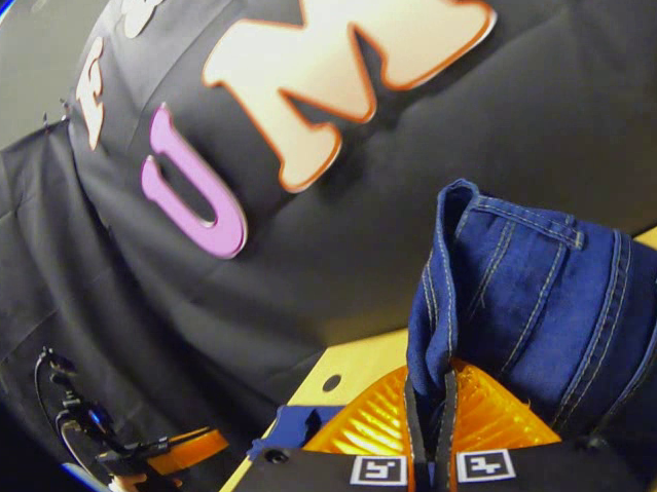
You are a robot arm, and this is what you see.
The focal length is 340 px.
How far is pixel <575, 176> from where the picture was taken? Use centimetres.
Its depth is about 30.4cm.

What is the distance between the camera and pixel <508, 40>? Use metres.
That's 0.256m.

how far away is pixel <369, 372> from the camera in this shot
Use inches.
Looks like 19.6in.

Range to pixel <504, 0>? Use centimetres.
Approximately 22.8cm.

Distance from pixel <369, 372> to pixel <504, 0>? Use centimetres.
My estimate is 62.2cm.

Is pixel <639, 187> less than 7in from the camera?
No

